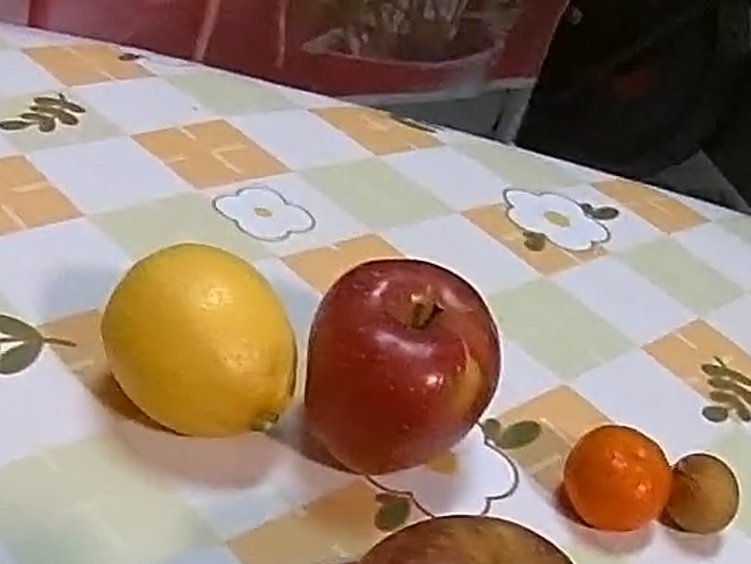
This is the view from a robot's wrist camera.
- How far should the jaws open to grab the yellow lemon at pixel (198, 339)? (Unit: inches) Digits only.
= 2
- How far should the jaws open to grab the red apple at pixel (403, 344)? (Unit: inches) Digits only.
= 2
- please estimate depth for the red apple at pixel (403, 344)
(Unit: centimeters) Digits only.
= 30
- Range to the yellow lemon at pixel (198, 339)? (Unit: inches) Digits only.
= 12
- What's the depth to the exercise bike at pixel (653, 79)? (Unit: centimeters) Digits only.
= 135
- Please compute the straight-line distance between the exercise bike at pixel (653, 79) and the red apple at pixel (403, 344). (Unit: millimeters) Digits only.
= 1258
